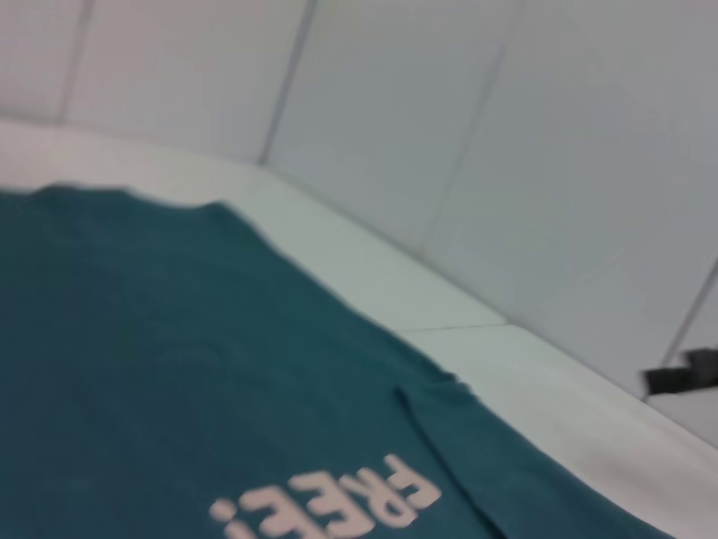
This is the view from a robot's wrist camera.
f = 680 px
| depth at the surface at (288, 64) | 1.239m |
| depth at the surface at (423, 366) | 0.666m |
| depth at the surface at (163, 372) | 0.478m |
| depth at the surface at (257, 155) | 1.285m |
| depth at the surface at (185, 235) | 0.745m |
| depth at the surface at (525, 130) | 0.970m |
